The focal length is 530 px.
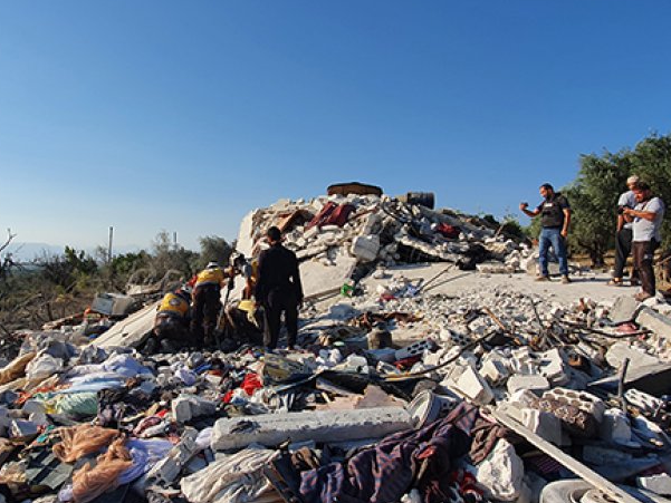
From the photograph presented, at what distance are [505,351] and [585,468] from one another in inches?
97.8

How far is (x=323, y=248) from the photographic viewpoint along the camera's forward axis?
478 inches

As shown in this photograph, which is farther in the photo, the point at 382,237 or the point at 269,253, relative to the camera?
the point at 382,237

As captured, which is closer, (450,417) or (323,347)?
(450,417)

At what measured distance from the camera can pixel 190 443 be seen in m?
3.66

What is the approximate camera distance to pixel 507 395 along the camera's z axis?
14.8 ft

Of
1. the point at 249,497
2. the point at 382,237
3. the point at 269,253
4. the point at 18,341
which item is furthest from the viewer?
the point at 382,237

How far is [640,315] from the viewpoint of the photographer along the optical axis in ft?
21.4

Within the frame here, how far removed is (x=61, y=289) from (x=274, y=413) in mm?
15678

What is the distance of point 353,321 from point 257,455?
4564mm

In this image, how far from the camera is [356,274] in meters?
10.9

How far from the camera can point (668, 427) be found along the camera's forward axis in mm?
4170

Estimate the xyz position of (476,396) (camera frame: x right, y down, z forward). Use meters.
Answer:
(1.06, 1.14, 4.40)

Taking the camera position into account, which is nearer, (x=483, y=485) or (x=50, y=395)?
(x=483, y=485)

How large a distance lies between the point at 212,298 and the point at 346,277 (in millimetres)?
3972

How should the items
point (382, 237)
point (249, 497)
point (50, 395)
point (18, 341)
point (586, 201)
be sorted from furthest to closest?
1. point (586, 201)
2. point (382, 237)
3. point (18, 341)
4. point (50, 395)
5. point (249, 497)

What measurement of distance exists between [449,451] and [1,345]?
8096mm

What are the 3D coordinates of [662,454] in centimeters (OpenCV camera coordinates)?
(209, 132, 385)

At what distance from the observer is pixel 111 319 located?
10.1 meters

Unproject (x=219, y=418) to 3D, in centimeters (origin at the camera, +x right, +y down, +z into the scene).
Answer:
(-98, 138, 429)

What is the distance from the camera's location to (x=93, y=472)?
10.6 feet

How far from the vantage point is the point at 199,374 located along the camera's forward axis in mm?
6019

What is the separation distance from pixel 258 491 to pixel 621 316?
508 centimetres
